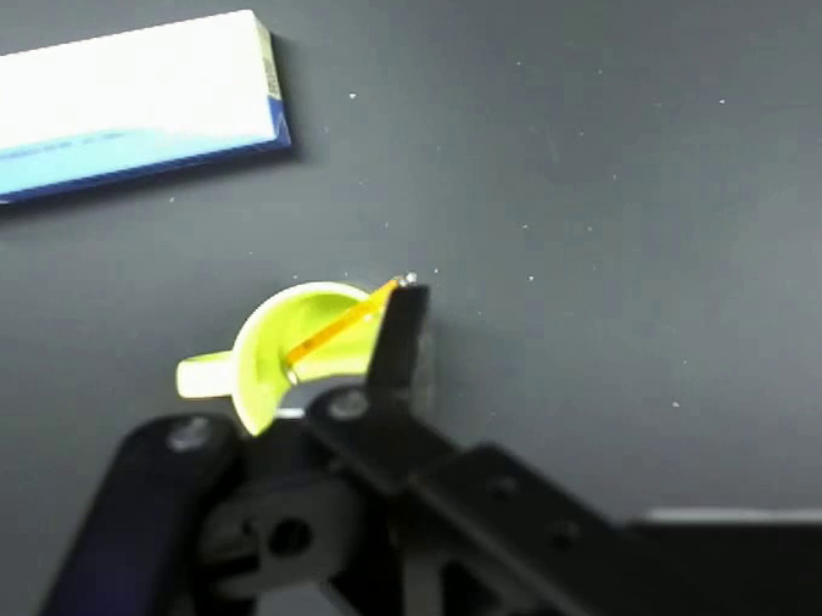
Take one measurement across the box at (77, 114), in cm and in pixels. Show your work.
True size ≈ 7.6 cm
Edges: (64, 44), (91, 183)
Size in pixels = √((91 − 64)² + (183 − 44)²) = 142 px
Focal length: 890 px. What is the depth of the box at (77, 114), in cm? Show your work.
Depth = focal length × true size / size in pixels = 890 × 7.6 / 142 = 47.6 cm
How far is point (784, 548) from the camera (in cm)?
9.3
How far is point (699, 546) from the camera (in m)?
0.093
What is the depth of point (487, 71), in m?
0.534
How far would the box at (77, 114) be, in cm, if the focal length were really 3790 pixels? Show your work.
Depth = focal length × true size / size in pixels = 3790 × 7.6 / 142 = 202.8 cm
